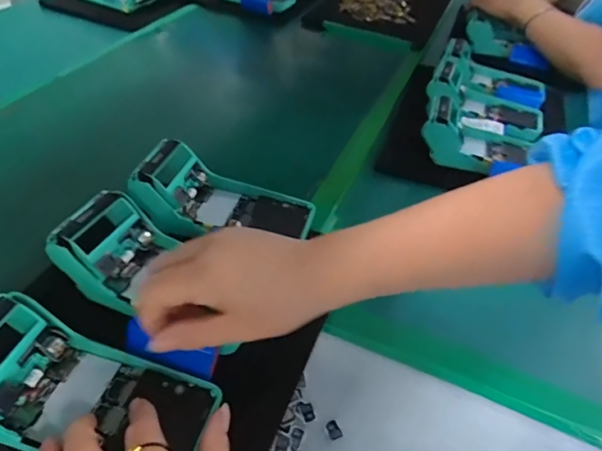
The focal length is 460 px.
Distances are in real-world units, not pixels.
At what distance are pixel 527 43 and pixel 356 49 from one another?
0.330 m

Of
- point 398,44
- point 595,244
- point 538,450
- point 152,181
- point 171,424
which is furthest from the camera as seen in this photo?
point 398,44

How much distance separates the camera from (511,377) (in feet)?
1.315

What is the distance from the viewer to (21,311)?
31.2cm

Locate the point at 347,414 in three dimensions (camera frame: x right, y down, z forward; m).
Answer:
(0.036, 0.147, 0.358)

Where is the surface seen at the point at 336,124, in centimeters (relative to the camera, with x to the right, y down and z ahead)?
(5.5, -15.7, 71.6)

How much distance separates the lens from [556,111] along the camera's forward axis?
84.1 cm

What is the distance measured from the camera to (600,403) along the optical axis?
38.1 cm

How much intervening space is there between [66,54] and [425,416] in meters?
0.931

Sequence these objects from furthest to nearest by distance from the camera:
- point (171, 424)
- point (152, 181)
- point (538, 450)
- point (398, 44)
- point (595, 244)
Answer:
point (398, 44) > point (152, 181) > point (538, 450) > point (171, 424) > point (595, 244)

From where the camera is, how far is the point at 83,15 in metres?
0.937

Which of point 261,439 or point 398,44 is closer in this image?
point 261,439

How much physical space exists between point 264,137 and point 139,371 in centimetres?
53.9

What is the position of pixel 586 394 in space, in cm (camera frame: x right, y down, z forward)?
(23.9, 14.2, 38.7)

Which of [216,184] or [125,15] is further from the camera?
[125,15]

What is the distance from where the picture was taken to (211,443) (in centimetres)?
29.3

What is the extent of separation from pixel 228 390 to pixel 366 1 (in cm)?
93.1

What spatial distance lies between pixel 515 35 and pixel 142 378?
94.6 cm

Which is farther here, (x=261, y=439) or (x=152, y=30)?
(x=152, y=30)

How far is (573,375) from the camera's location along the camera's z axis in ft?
1.293

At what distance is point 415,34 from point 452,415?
862 mm

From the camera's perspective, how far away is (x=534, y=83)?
0.789m

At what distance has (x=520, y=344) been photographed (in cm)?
41.2
